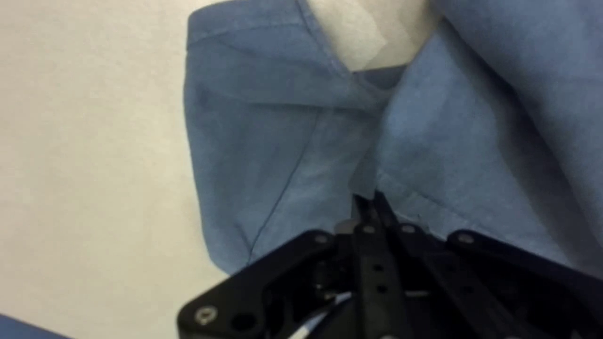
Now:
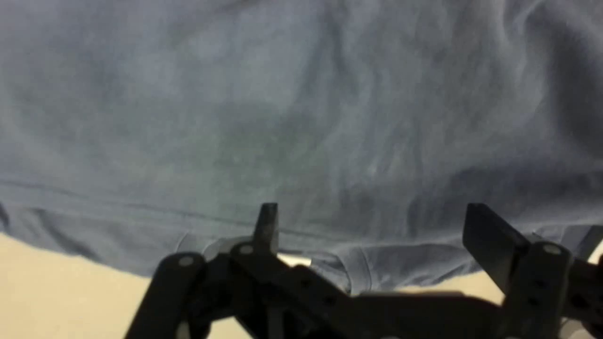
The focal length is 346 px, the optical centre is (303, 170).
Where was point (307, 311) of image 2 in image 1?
on the gripper
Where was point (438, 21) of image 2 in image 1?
out of view
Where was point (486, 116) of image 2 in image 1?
out of view
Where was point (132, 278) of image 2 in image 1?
out of view
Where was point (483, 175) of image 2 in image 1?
out of view
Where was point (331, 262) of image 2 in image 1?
out of view
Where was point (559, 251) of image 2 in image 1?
on the gripper
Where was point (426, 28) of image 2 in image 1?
out of view
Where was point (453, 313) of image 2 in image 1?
on the gripper
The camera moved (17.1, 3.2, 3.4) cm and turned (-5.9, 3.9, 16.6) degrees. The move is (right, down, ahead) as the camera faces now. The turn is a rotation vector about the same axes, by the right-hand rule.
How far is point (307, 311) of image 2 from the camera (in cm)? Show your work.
In image 1: it moves with the camera, so can't triangulate
Depth by eye ≈ 8.2 cm
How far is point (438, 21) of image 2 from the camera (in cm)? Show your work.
In image 1: out of view, so can't triangulate
Depth by eye ≈ 19.5 cm
